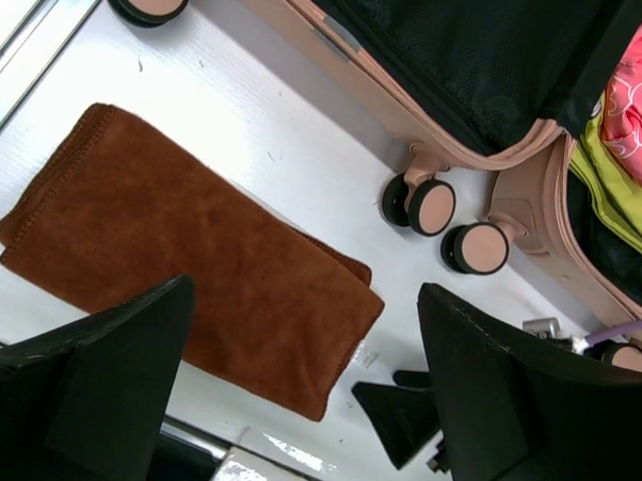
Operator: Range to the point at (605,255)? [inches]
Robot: approx. 20.8 inches
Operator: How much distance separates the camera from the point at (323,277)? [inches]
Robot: approx. 15.7 inches
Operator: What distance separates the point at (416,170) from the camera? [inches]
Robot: approx. 15.3 inches
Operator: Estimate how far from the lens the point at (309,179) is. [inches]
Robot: approx. 15.6 inches
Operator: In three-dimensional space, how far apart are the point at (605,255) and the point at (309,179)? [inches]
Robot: approx. 15.9 inches
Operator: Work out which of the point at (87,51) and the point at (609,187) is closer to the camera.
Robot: the point at (87,51)
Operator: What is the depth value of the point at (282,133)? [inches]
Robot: approx. 15.1 inches
